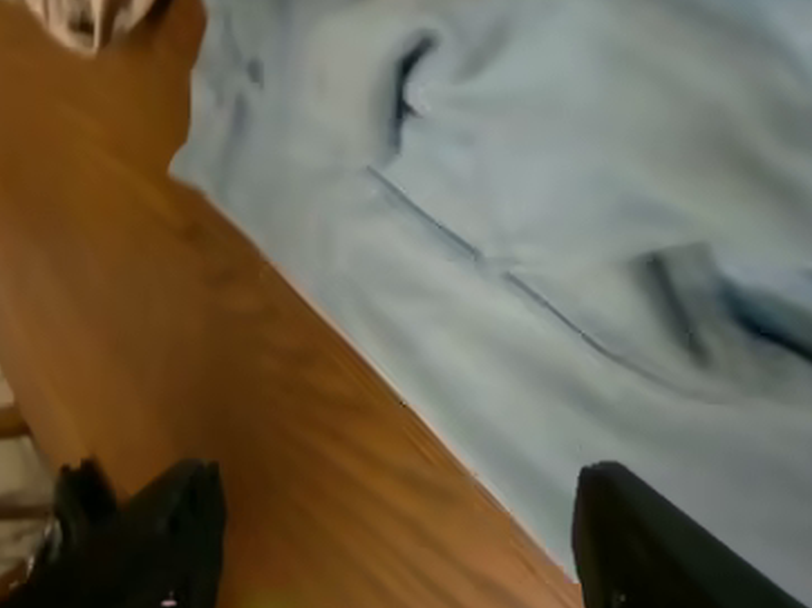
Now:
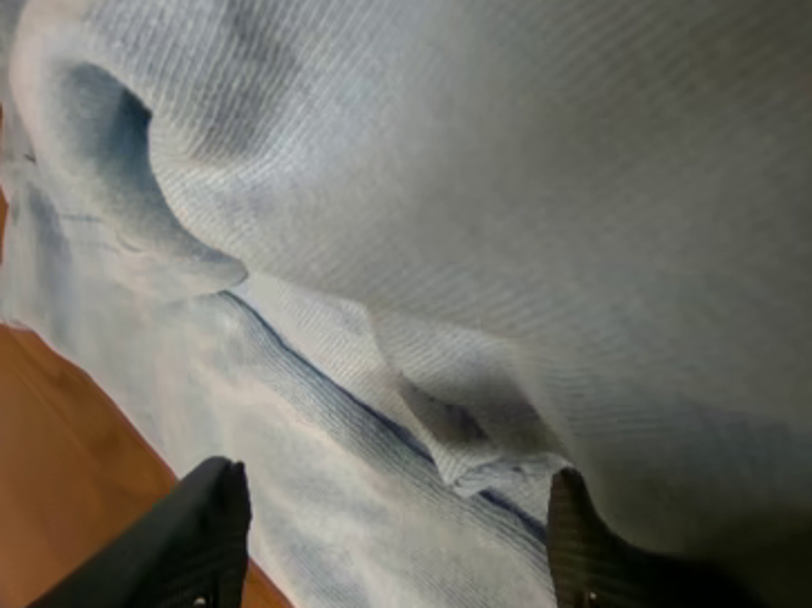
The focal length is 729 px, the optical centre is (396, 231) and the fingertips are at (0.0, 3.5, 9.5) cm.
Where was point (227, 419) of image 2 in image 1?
[339, 251]
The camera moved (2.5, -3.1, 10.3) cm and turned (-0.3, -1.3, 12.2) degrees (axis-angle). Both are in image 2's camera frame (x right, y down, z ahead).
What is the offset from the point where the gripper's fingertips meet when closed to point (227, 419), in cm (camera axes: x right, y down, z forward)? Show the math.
Match in image 1: (339, 251)
Lens distortion: small
Without the rotation = (339, 251) rotated by (0.3, 1.3, -12.2) degrees = (361, 257)
Shift in y = 257 - 419 = -162 px
Pixels from centre = 257 - 231 = 26 px
Depth = (focal length * move down - pixels from centre * move ahead) / shift = (729 * (-3.1) - 26 * 10.3) / (-162) = (-2259.9 - 267.8) / (-162) = -2527.7 / (-162) = 15.6 cm
Right of the camera = (x - centre x) * depth / focal length = (227 - 396) * 15.6 / 729 = -3.6 cm
Down from the camera = (y - centre y) * depth / focal length = (419 - 231) * 15.6 / 729 = 4.0 cm
Offset = (right, down, depth) - fingertips = (-3.6, 4.0, 15.6) - (0.0, 3.5, 9.5) = (-3.6, 0.5, 6.1) cm
If I closed now, would that point be between the fingertips? no
